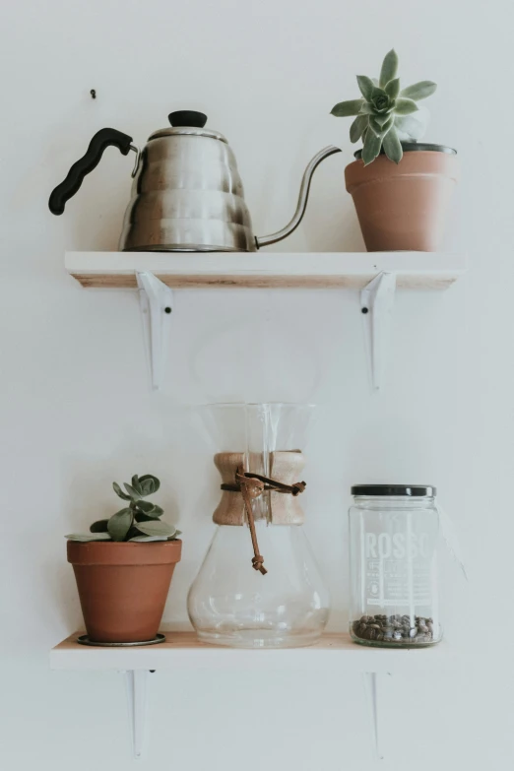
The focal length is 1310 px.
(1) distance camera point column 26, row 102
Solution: 136.0 centimetres
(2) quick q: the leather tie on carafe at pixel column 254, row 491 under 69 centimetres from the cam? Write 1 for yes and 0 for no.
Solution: 0
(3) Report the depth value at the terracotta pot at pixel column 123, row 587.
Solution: 119.7 centimetres
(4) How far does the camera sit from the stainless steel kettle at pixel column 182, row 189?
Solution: 122.0 centimetres
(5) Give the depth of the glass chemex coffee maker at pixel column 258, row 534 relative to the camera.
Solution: 122.0 centimetres
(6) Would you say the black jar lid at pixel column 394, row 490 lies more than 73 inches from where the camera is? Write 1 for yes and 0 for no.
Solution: 0
